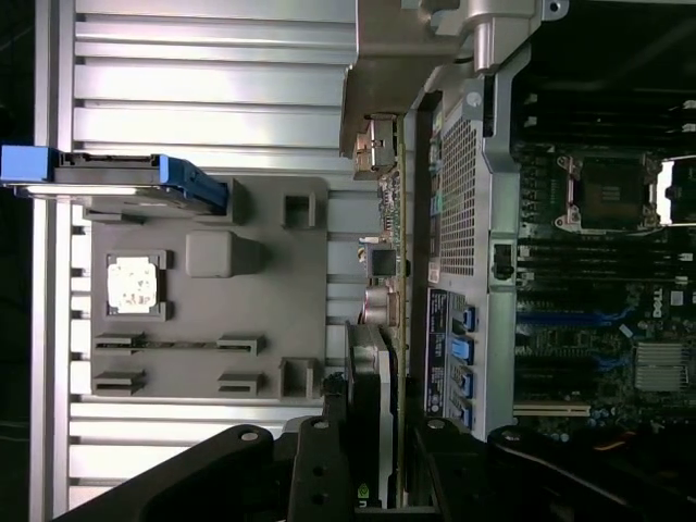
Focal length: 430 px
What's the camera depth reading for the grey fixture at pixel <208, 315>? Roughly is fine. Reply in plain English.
Around 40 centimetres.
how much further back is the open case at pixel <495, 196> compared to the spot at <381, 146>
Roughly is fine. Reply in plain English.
10 centimetres farther.
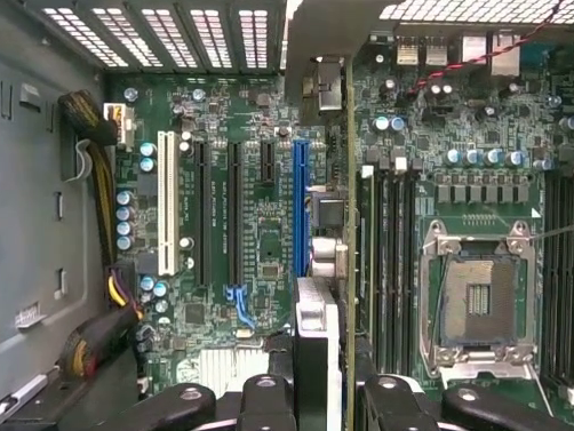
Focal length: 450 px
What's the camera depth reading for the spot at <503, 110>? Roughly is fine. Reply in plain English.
Around 29 centimetres.
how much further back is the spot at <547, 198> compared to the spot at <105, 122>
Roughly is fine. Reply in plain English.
7 centimetres farther.
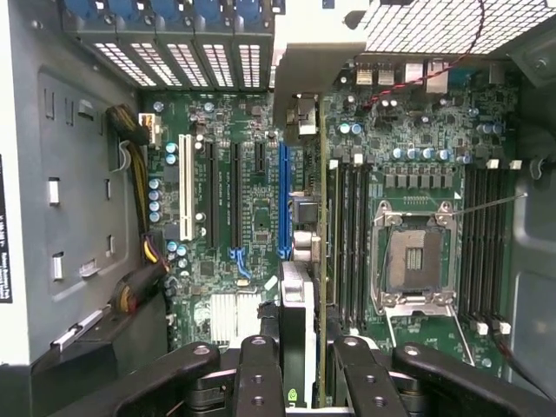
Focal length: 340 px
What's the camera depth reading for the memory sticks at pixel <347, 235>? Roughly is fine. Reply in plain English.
Around 30 centimetres.
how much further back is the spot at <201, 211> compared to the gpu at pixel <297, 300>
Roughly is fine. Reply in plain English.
16 centimetres farther.
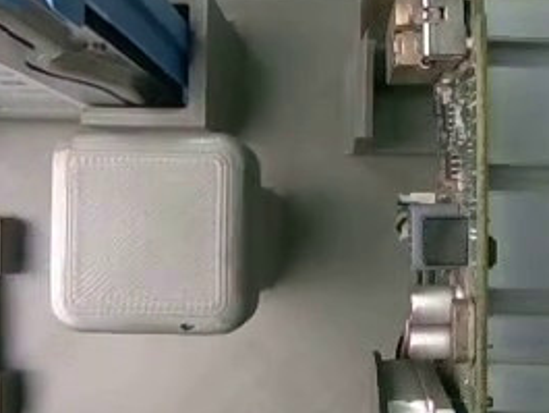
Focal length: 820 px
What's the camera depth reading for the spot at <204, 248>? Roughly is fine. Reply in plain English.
Around 12 centimetres.
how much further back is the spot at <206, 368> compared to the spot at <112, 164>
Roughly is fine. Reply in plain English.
14 centimetres farther.
